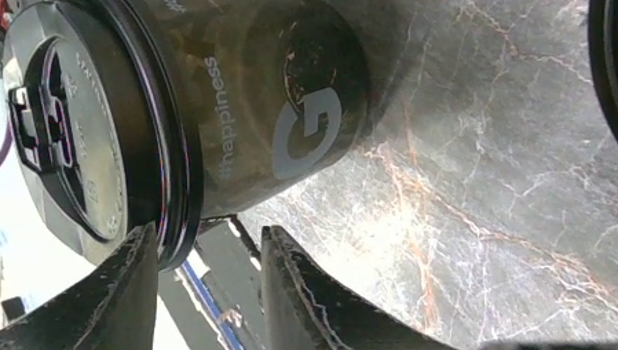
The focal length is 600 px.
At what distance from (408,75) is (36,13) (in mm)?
117

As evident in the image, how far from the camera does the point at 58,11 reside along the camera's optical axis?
0.145 meters

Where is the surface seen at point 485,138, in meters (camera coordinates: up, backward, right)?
(0.011, -0.186, 0.051)

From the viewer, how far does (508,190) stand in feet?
0.607

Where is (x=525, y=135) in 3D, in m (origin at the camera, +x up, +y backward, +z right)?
(0.011, -0.177, 0.059)

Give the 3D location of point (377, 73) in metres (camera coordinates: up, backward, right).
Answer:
(0.035, -0.210, 0.023)

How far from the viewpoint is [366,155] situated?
22.3cm

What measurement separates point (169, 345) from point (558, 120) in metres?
0.306

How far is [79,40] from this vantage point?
0.140 metres

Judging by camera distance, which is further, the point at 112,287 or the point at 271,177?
the point at 271,177

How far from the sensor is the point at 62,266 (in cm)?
54.4

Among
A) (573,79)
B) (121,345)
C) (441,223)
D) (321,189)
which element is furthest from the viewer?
(321,189)

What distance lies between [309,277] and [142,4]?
8.2 cm

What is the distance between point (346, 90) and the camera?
0.198m

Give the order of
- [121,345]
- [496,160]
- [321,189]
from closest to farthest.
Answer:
[121,345] → [496,160] → [321,189]

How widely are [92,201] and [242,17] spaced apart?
0.068 metres

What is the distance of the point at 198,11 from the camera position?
160 mm

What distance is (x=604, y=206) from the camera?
16.7 cm

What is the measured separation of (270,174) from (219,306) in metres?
0.181

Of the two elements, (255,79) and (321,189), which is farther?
(321,189)

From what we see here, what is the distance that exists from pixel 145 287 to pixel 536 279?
4.77 inches

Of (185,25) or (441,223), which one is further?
(441,223)

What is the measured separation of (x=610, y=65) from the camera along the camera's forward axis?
133 millimetres
